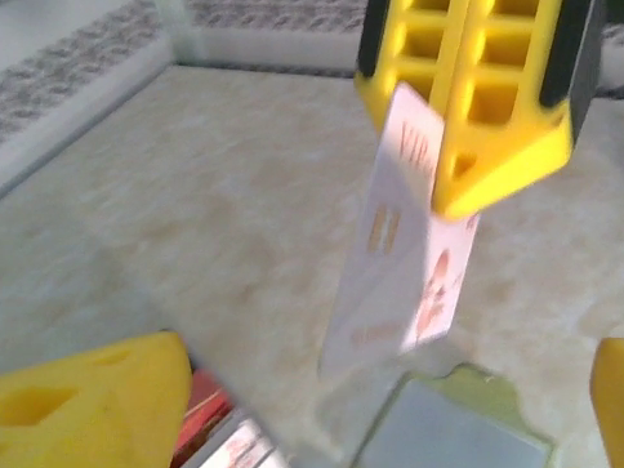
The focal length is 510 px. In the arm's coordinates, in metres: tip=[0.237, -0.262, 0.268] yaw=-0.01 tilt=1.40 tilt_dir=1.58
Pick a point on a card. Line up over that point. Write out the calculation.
Card: pixel (401, 250)
Spot straight below the gripper: below the picture
Error right in the picture ≈ 0.003 m
Error up in the picture ≈ 0.024 m
Picture right, in the arm's axes = (cos(yaw), sin(yaw)) = (cos(-0.01), sin(-0.01)) = (1.000, -0.010)
Picture up, in the arm's axes = (-sin(yaw), cos(yaw)) = (0.010, 1.000)
Move = error right × picture right + error up × picture up = 0.003 × (1.000, -0.010) + 0.024 × (0.010, 1.000) = (0.003, 0.024) m
New position = tip + move = (0.237, -0.262) + (0.003, 0.024) = (0.240, -0.238) m
Distance to move = √(0.003² + 0.024²) = 0.024 m
Lined up to begin with (within 0.02 m)? 0.024 ≥ 0.02, so no
